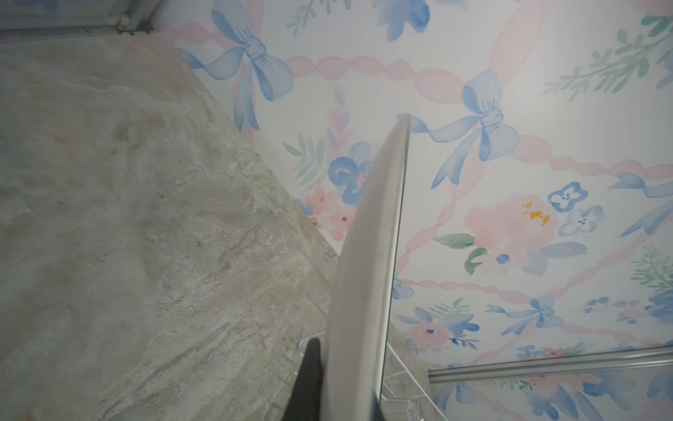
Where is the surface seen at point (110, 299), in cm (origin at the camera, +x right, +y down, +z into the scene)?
(-18.6, 6.6, 19.8)

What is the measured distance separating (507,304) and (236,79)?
80.5 centimetres

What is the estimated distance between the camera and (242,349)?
28.1 centimetres

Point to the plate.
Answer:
(367, 272)

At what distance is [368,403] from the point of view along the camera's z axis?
6.1 cm

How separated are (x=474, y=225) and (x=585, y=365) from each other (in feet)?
2.02

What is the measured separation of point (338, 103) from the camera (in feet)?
1.29

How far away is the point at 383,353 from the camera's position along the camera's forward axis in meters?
0.07

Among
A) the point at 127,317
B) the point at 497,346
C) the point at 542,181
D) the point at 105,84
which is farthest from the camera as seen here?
the point at 497,346

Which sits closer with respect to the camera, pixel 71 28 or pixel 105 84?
pixel 105 84

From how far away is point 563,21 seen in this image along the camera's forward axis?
30.6 centimetres

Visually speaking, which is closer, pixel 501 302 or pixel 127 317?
pixel 127 317

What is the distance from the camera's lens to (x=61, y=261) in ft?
0.59

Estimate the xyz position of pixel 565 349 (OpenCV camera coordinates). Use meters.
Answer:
(0.704, 0.374, 0.704)

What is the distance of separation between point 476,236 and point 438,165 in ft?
0.65

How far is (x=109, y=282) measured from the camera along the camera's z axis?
0.659 ft

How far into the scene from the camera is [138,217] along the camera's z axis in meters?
0.24

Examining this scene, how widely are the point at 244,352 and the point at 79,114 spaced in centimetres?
28.5
